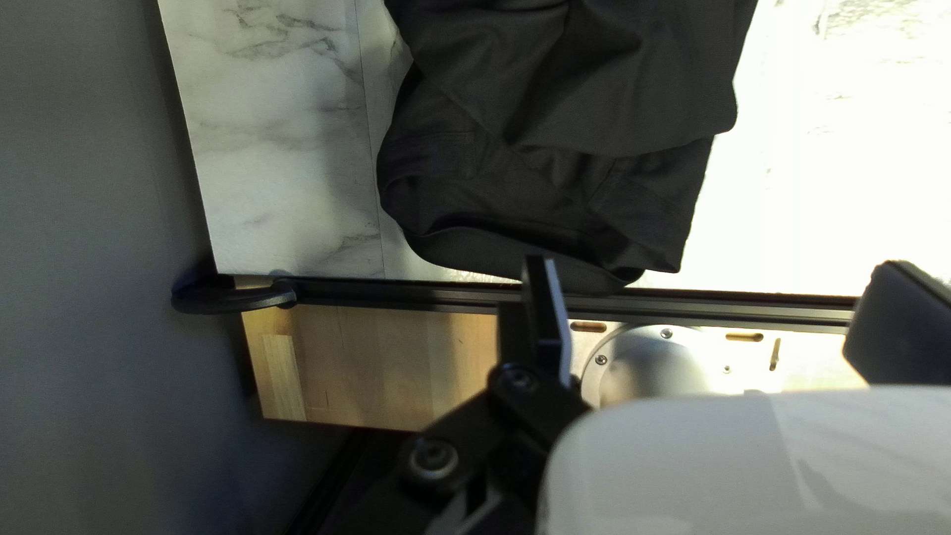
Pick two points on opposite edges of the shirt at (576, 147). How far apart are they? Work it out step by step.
Real span ≈ 21.5 cm
Edge pixels: (381, 147), (711, 147)
Span in the image = 711 - 381 = 330 px
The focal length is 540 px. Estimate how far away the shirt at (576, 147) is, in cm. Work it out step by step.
Distance from the camera = focal length · real span / span in the image = 540 · 21.5 / 330 = 35.2 cm
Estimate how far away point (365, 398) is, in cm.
51.2
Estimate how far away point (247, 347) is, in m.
0.567
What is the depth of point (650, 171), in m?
0.350
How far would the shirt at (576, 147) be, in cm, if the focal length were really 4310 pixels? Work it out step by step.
Distance from the camera = focal length · real span / span in the image = 4310 · 21.5 / 330 = 280.8 cm
